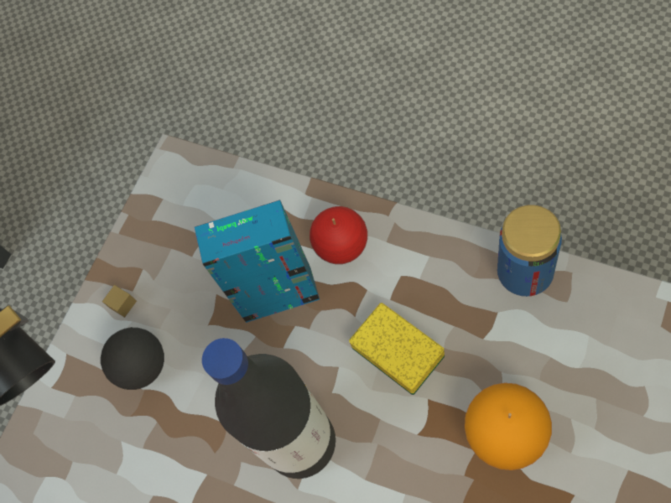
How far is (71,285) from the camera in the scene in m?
1.814

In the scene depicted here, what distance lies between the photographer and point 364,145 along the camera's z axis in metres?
1.847

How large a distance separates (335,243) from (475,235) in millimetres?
160

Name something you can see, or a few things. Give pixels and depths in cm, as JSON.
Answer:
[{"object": "sponge", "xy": [397, 348], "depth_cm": 87.6}, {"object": "jar", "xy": [528, 250], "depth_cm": 81.0}]

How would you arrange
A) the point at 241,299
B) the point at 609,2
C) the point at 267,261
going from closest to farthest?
the point at 267,261 → the point at 241,299 → the point at 609,2

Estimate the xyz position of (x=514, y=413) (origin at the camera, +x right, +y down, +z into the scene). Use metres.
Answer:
(0.165, 0.150, 0.783)

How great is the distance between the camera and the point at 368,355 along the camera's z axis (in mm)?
878

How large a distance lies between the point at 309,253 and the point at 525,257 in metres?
0.260

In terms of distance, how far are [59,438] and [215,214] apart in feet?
1.000

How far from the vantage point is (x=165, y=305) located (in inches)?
37.96

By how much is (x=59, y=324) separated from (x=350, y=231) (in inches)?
42.21

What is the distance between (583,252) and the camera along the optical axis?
1.675 m

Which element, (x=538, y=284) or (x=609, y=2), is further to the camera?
(x=609, y=2)

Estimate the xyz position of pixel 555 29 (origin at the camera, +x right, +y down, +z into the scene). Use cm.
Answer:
(49.1, -49.5, 189.5)

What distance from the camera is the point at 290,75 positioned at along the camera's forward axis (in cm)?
195.1

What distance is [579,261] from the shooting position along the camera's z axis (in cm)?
91.3

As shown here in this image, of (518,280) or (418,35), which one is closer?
(518,280)

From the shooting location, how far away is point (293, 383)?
69.8cm
